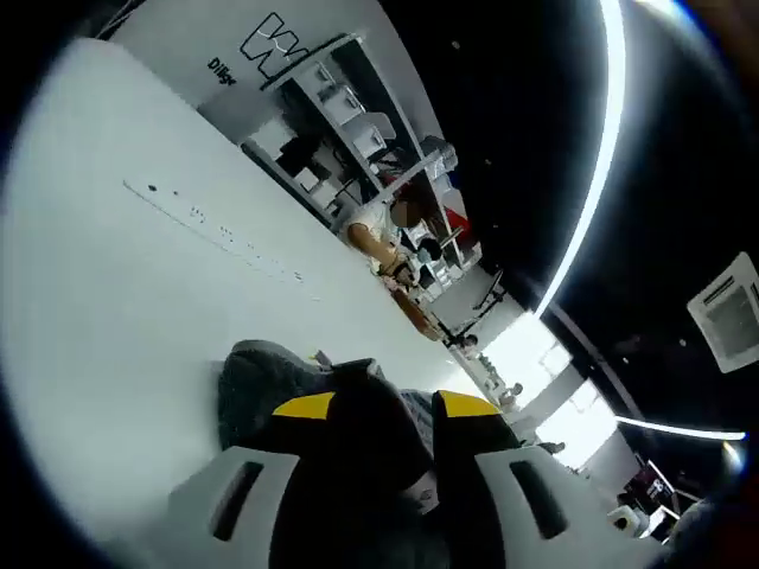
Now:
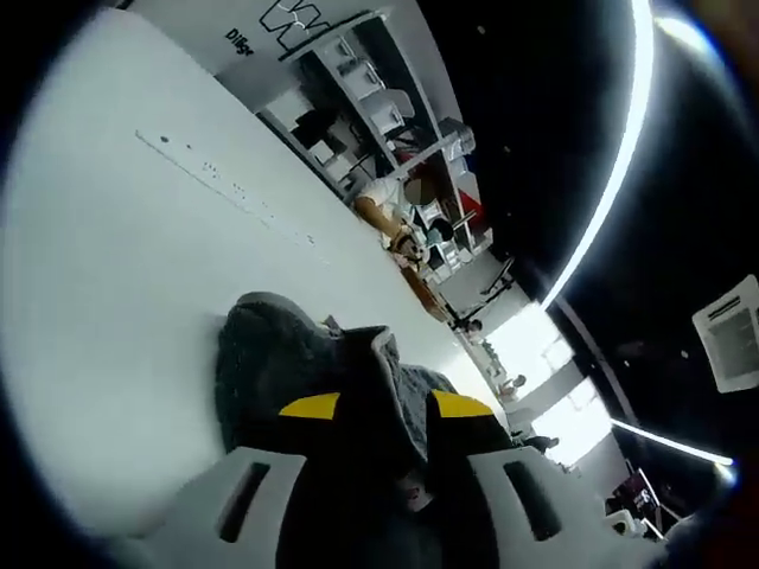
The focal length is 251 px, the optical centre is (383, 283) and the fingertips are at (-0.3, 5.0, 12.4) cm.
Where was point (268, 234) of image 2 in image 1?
[256, 275]
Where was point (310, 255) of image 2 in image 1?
[298, 292]
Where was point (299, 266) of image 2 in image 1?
[290, 306]
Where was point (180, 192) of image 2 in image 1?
[169, 241]
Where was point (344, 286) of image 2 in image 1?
[335, 320]
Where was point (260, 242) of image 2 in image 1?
[250, 287]
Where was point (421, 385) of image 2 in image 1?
[414, 406]
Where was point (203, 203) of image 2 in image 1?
[194, 253]
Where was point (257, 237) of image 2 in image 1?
[248, 282]
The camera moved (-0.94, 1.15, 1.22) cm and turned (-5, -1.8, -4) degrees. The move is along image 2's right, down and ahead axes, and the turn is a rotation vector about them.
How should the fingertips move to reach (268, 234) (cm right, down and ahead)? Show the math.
In image 1: (256, 275)
Lens distortion: too large to triangulate
Depth ≈ 23.5 cm
Right of the camera ≈ -11.8 cm
Down from the camera ≈ -5.1 cm
Offset = (right, down, depth) − fingertips = (-11.8, -5.1, 23.5) − (-0.3, 5.0, 12.4) = (-11.5, -10.1, 11.1) cm
Between the fingers? no
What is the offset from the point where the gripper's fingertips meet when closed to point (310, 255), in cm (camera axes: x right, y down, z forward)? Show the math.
In image 1: (298, 292)
Lens distortion: small
With the camera's turn undone = (298, 292) rotated by (5, 1.8, 4) degrees = (307, 264)
Disparity in y = 264 − 255 = 9 px, too small to triangulate
Depth ≈ 30.6 cm
Right of the camera ≈ -9.2 cm
Down from the camera ≈ -3.6 cm
Offset = (right, down, depth) − fingertips = (-9.2, -3.6, 30.6) − (-0.3, 5.0, 12.4) = (-8.9, -8.6, 18.2) cm
Between the fingers? no
